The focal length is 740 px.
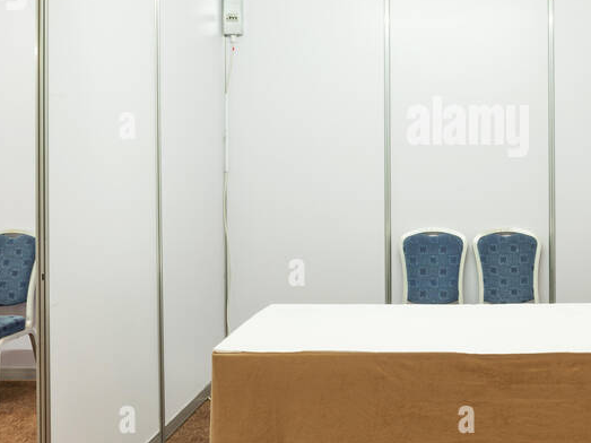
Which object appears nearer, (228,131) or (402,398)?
(402,398)

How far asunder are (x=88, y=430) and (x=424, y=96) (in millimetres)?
2907

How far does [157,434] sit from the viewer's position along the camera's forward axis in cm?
432

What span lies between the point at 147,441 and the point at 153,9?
7.42 feet

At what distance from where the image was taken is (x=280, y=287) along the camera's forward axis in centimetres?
541

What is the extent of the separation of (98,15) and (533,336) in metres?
2.38

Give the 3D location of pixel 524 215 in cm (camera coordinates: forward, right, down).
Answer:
(495, 160, -4)

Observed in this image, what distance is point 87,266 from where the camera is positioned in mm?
3500

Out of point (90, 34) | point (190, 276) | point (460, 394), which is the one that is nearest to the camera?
point (460, 394)

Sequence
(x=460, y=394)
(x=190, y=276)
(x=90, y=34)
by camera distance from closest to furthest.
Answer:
(x=460, y=394), (x=90, y=34), (x=190, y=276)

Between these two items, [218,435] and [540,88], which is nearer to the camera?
[218,435]

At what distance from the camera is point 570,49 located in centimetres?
477

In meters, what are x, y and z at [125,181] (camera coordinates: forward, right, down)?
(3.86, -0.78, -0.20)

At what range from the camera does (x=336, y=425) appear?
2910 mm

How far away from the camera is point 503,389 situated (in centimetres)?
275

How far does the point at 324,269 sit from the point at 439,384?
2549 mm

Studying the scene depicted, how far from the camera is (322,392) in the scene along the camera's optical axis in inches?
115

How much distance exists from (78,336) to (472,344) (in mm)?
1665

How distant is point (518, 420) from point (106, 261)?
2.00m

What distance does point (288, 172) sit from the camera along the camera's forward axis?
5335mm

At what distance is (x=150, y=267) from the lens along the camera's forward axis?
4.20 metres

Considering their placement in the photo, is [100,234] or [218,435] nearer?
[218,435]

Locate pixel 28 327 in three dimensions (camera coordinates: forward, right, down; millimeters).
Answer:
(5332, -1637, 664)
